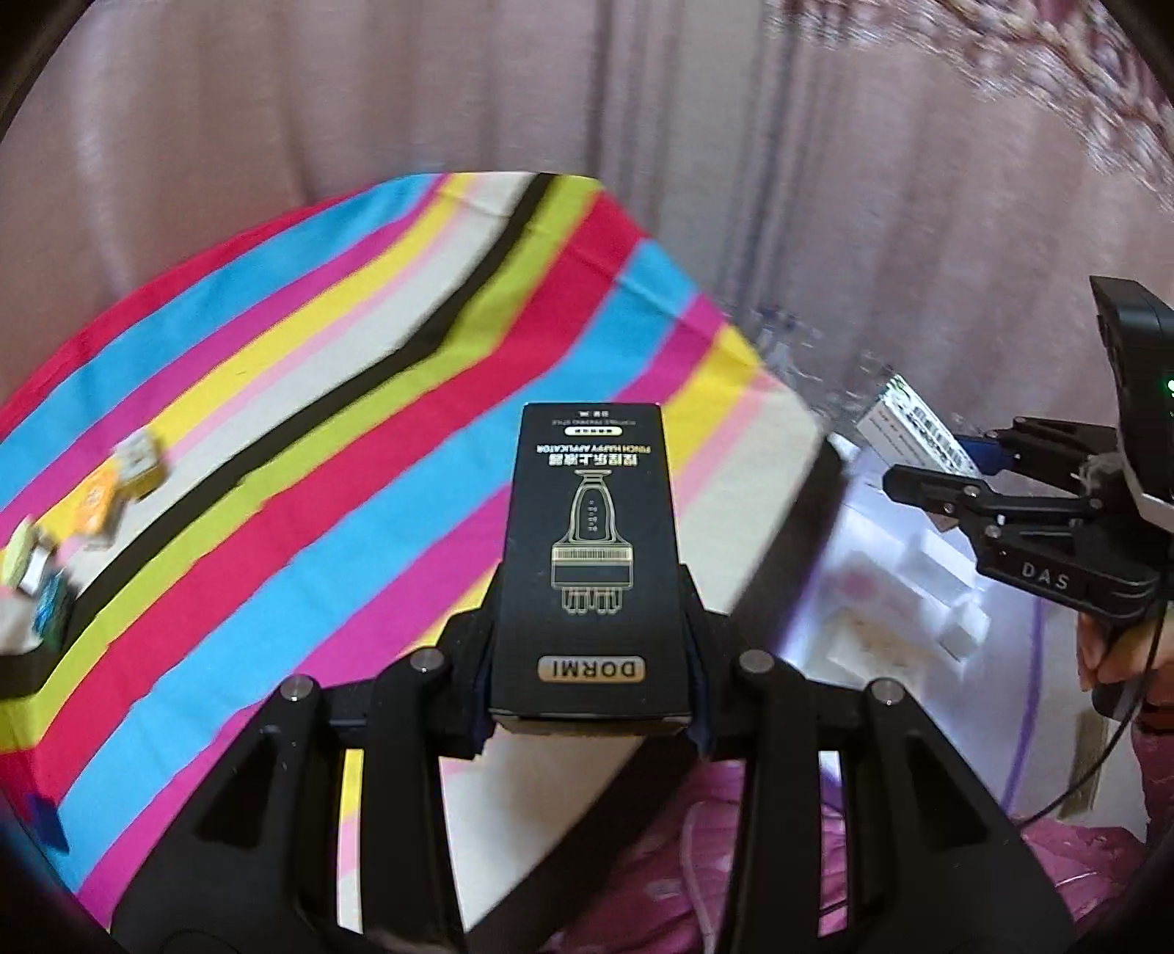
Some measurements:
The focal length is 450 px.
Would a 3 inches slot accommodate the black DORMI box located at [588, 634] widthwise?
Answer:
Yes
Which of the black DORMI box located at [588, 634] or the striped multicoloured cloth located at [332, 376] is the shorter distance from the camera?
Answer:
The black DORMI box
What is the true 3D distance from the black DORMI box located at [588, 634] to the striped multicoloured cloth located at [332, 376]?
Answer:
414 millimeters
